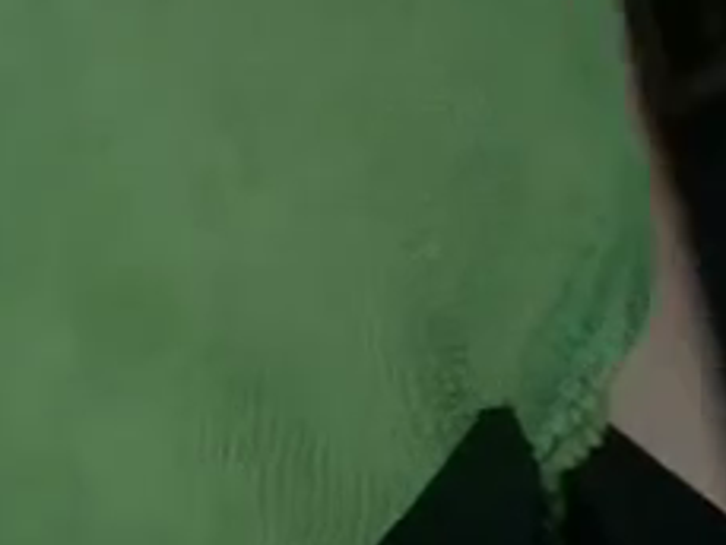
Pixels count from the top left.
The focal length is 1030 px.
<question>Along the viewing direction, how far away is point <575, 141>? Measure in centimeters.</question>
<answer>about 21.1 centimeters</answer>
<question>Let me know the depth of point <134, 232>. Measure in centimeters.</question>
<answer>about 18.9 centimeters</answer>
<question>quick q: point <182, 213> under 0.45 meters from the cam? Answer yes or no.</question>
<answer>yes</answer>
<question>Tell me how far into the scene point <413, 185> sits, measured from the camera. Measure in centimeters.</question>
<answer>about 19.9 centimeters</answer>
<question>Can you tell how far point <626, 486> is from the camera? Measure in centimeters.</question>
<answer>about 8.3 centimeters</answer>
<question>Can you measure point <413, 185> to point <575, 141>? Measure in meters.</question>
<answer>about 0.038 meters</answer>
